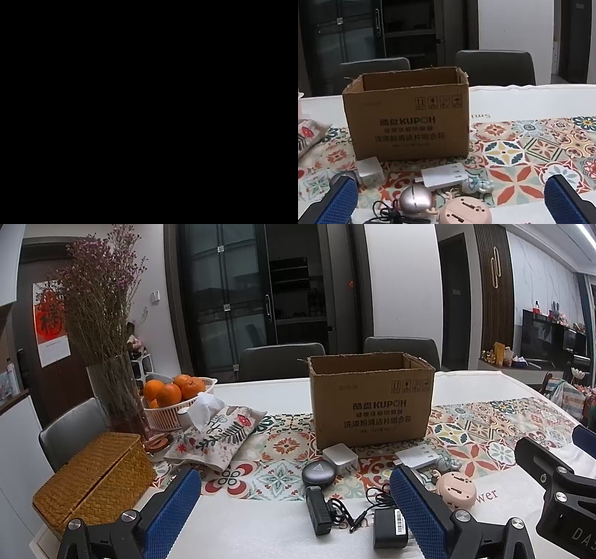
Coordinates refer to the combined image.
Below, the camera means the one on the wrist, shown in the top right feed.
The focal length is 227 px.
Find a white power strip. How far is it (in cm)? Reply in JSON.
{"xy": [443, 177], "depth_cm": 37.2}
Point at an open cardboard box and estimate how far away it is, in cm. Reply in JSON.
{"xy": [406, 120], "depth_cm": 40.2}
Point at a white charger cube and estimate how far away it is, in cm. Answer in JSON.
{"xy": [370, 170], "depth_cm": 38.2}
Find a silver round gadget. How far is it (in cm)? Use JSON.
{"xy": [415, 200], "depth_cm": 30.7}
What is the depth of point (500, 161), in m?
0.43
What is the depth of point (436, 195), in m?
0.35
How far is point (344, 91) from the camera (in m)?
0.39
